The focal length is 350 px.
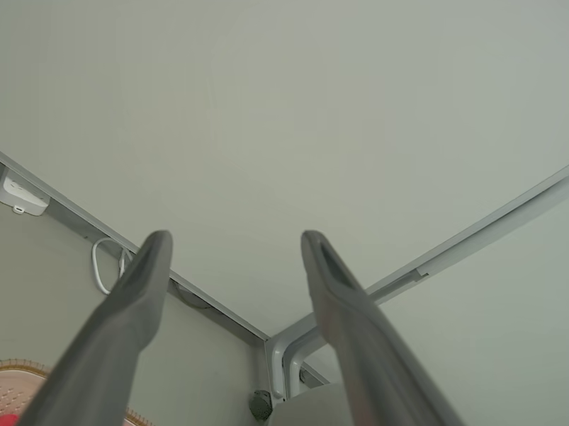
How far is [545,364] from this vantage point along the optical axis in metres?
1.12

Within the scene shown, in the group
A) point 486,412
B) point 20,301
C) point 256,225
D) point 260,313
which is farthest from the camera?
point 486,412

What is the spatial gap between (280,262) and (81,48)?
57.5 centimetres

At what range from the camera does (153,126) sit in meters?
0.61

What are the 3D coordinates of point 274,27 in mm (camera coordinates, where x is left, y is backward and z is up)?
(16, -552, 296)

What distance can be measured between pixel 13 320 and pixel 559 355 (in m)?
1.43

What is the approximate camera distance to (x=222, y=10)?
0.53m

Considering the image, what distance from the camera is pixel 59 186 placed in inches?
25.68

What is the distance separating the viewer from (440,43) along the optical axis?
593 millimetres

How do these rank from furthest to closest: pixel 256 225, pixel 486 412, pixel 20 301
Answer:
1. pixel 486 412
2. pixel 256 225
3. pixel 20 301

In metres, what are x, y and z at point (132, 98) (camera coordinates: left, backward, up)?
(0.263, -0.581, 0.202)

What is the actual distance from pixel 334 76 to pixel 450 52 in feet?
0.64

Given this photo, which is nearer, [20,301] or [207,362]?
[20,301]

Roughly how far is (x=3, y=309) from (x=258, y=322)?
57.9 centimetres

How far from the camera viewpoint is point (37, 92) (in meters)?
0.56

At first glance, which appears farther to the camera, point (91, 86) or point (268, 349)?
point (268, 349)

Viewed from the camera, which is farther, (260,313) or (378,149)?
(260,313)

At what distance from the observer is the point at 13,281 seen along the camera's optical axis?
557 mm

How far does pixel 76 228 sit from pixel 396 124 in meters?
0.71

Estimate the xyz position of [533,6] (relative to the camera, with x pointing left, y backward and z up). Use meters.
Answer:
(-0.396, -0.574, 0.330)

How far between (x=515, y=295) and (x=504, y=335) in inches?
6.43

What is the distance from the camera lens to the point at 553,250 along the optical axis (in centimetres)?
86.6

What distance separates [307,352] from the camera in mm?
987
